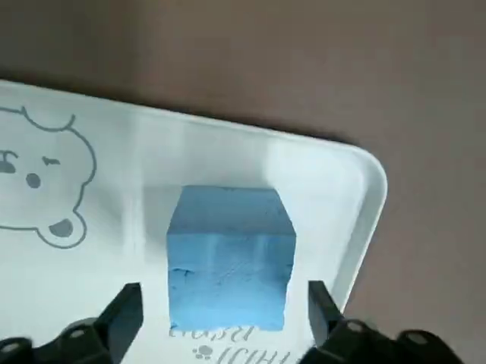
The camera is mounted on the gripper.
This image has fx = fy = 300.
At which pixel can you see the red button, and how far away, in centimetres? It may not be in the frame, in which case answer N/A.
N/A
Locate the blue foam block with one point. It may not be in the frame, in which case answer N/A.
(230, 254)
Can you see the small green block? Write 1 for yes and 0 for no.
0
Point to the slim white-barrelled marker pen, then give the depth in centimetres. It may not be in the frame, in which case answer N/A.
N/A
